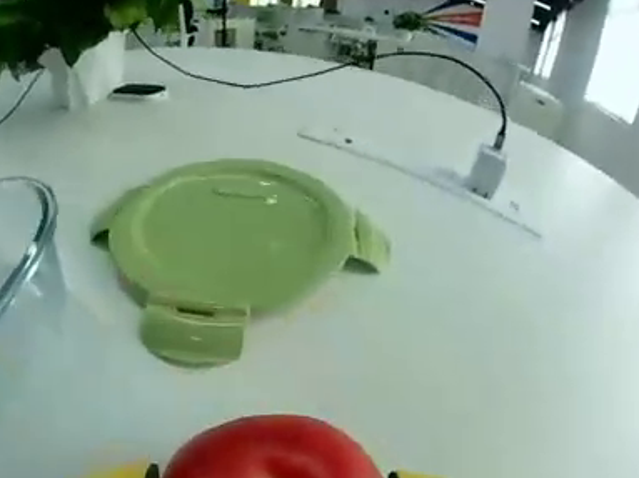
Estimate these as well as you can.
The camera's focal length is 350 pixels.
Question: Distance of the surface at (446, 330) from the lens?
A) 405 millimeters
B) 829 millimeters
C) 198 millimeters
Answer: C)

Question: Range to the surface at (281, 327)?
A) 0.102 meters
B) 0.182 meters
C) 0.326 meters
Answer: B)

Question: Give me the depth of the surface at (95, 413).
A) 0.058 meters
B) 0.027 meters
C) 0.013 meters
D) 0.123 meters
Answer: D)

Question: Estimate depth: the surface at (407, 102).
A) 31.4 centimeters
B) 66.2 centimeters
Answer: B)

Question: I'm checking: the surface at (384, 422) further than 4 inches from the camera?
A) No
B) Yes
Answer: B)

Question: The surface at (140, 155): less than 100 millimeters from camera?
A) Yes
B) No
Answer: B)

